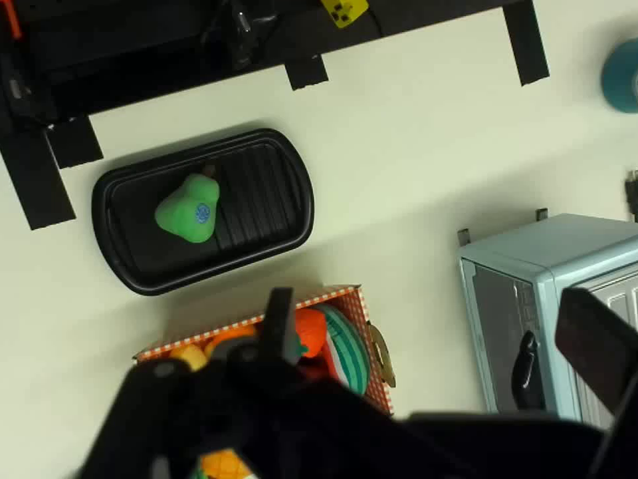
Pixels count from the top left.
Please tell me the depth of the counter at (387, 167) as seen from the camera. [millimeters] 663
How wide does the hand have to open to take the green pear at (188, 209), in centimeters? 5.8
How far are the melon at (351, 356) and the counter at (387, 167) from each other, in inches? 10.3
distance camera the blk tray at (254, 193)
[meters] 0.617
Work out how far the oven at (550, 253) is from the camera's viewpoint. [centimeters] 54.9
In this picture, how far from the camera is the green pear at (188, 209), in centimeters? 54.2
